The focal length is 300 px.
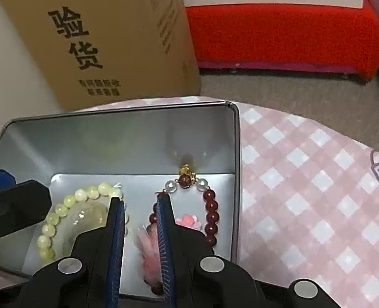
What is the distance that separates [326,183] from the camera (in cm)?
18.4

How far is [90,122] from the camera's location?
16.4cm

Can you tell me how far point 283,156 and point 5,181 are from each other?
17.4cm

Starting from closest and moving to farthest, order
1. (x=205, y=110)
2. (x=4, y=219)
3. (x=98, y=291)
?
1. (x=98, y=291)
2. (x=4, y=219)
3. (x=205, y=110)

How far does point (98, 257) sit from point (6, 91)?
36.77 inches

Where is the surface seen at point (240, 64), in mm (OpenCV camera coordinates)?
(217, -363, 1197)

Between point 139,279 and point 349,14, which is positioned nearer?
point 139,279

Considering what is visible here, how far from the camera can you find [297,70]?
4.121 feet

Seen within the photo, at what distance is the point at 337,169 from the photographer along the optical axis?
0.188m

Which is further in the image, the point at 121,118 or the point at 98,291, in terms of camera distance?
the point at 121,118

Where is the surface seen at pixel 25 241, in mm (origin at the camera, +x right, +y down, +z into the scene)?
(-113, 65, 185)

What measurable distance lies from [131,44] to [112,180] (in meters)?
0.650

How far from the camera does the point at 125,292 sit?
164 mm

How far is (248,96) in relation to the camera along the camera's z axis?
122.2 centimetres

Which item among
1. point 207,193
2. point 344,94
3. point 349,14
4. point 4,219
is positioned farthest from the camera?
point 344,94

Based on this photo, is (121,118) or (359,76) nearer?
(121,118)

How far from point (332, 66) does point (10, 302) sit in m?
1.281

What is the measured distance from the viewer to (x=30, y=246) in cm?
18.8

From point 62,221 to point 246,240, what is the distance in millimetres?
124

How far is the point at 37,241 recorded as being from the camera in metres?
0.189

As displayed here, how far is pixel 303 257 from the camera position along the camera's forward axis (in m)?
0.161

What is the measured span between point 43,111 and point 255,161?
98.9 centimetres

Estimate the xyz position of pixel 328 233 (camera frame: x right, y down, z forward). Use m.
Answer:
(0.086, 0.048, 0.165)
